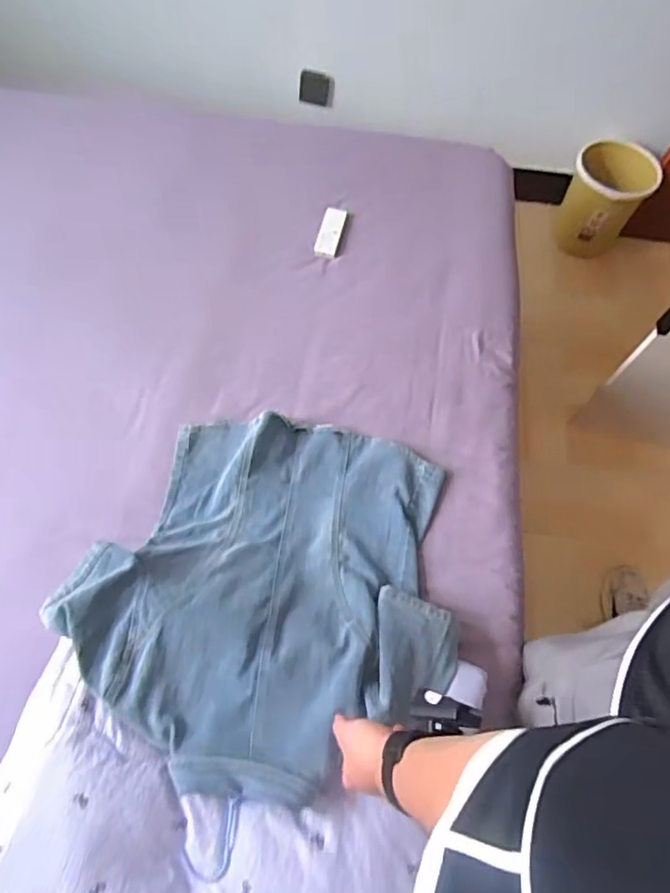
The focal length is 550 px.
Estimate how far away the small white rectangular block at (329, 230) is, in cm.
119.0
